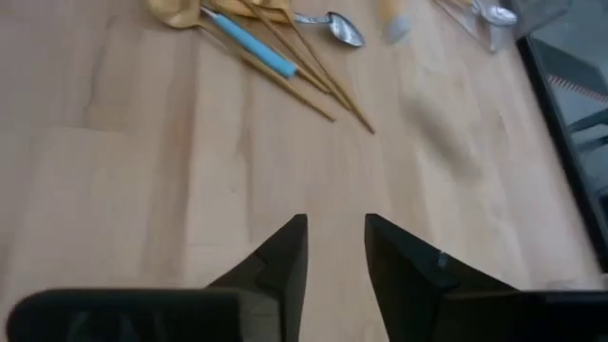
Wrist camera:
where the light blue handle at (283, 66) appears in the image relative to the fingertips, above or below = above
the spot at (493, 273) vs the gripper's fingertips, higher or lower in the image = lower
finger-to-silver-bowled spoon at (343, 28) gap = 297 millimetres
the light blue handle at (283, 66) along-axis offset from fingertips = 213 millimetres
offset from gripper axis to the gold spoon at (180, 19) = left by 124 millimetres and up by 88 millimetres
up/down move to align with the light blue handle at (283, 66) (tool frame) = up by 48 millimetres
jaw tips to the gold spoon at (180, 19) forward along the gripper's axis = 205 millimetres
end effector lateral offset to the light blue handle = left by 34 millimetres
